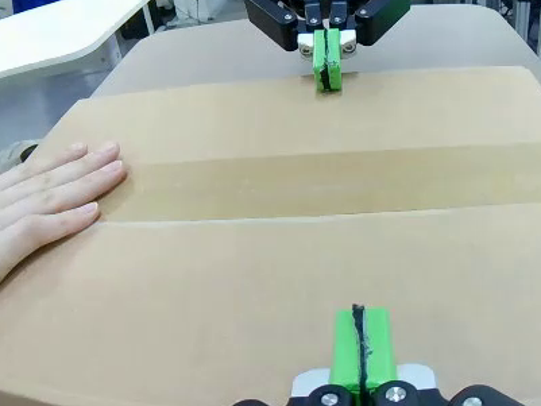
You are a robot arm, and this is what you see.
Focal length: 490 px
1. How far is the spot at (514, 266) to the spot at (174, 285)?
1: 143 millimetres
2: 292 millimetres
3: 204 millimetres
1
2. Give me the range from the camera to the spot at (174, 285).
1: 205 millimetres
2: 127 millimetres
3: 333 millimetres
1
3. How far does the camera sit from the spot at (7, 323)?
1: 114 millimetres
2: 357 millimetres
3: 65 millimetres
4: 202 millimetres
4
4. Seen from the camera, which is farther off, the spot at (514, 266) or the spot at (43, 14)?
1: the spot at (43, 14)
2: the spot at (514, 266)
1
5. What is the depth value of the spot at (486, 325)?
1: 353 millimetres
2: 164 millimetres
2
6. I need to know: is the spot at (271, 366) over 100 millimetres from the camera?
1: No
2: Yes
2
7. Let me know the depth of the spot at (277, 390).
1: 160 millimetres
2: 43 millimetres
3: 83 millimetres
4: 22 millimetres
1
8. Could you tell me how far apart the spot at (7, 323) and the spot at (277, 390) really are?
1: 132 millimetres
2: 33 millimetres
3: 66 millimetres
1
